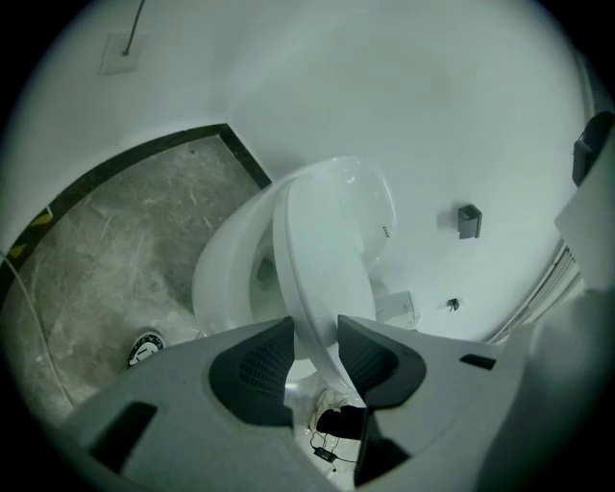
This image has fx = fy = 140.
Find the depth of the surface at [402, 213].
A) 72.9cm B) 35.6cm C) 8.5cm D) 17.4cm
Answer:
A) 72.9cm
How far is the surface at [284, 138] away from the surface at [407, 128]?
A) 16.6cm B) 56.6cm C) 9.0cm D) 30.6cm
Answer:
B) 56.6cm
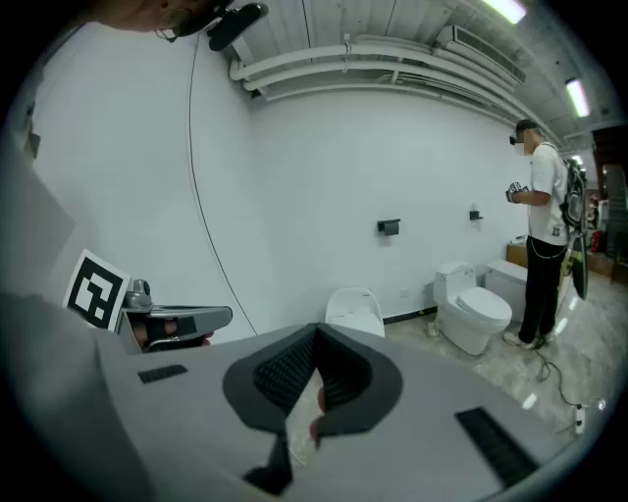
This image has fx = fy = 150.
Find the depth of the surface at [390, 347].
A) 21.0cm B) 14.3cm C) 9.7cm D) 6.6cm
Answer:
D) 6.6cm
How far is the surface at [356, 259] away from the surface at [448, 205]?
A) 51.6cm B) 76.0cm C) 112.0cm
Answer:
C) 112.0cm
